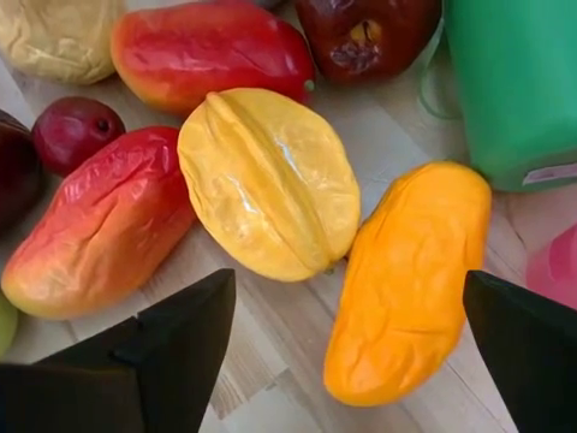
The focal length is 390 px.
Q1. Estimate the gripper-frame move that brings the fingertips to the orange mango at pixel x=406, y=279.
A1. 2.8 cm to the right, 2.5 cm down, 4.6 cm forward

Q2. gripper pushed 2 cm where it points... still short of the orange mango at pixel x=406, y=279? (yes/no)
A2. Yes

